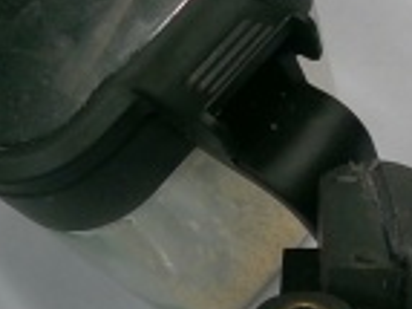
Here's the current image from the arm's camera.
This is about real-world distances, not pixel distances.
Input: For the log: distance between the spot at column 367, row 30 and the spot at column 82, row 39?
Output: roughly 12.0 cm
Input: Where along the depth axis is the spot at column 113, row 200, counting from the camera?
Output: roughly 10.7 cm
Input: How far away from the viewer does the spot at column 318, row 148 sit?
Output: roughly 8.5 cm
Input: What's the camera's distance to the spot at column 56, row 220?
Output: roughly 10.9 cm
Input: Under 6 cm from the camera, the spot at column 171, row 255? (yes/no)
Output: no
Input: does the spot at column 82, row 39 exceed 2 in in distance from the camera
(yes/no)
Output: yes
